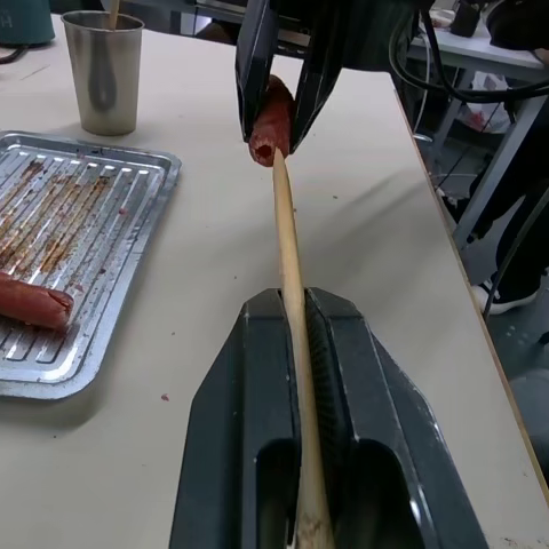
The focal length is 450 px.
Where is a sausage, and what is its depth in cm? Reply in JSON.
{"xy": [269, 125], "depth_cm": 16.1}
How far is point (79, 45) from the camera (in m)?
0.34
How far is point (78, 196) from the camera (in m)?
0.30
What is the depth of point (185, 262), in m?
0.27
